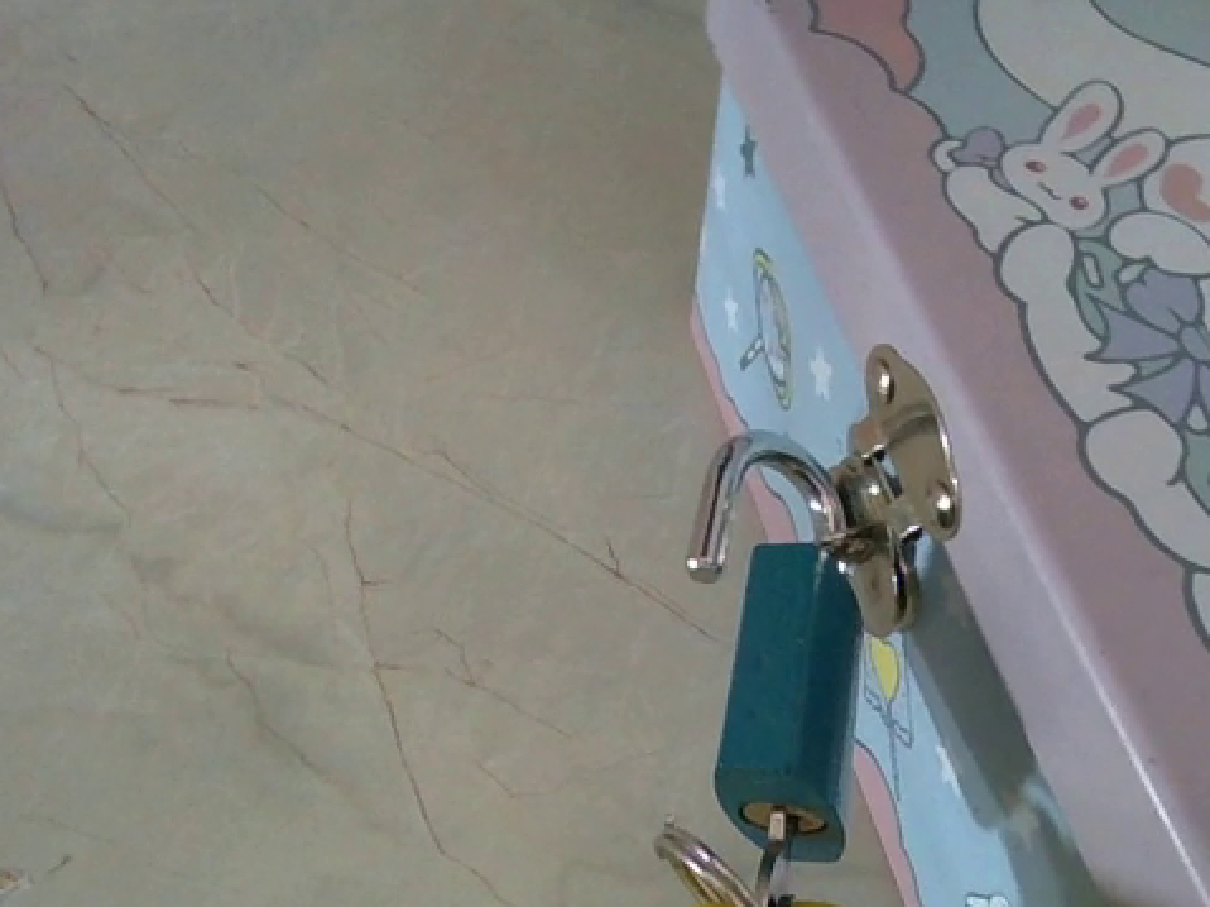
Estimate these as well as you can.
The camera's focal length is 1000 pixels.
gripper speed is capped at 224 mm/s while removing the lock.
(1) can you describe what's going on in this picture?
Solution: a pastel box with cartoon bunny artwork sits on the right, with a shiny latch on its edge. an open teal padlock hangs from the latch with a key in it, and a key ring and a bit of something yellow show at the bottom. the rest of the view is a pale, veined surface.
(2) How long is the tiny blue padlock seen at (794, 701) physically in m? Tell me briefly.
Solution: It measures roughly 0.027 m.
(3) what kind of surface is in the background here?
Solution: it's a beige, marble-look surface with thin reddish-brown veins.
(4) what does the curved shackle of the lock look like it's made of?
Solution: it looks like shiny, silvery metal.
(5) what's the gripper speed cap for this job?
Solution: it's capped at 224 mm/s.
(6) Judging by the image, how wide do you think the tiny blue padlock seen at (794, 701) is in m? Tell me briefly.
Solution: Maybe 0.013 m.
